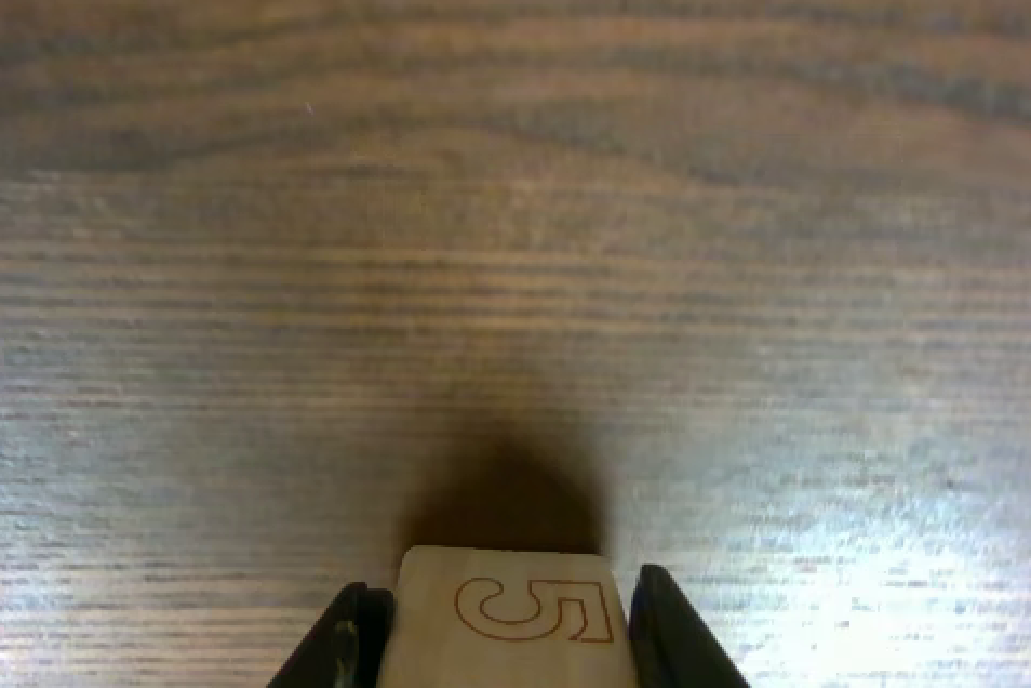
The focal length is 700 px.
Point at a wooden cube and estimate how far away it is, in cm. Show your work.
Pixel: (511, 673)
Endpoints: (385, 654), (630, 654)
Size in pixels = 630 - 385 = 245 px
Actual size ≈ 2.8 cm
Depth = focal length · actual size / size in pixels = 700 · 2.8 / 245 = 8.0 cm
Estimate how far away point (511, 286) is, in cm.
9.2
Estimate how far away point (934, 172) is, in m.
0.090
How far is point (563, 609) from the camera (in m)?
0.086
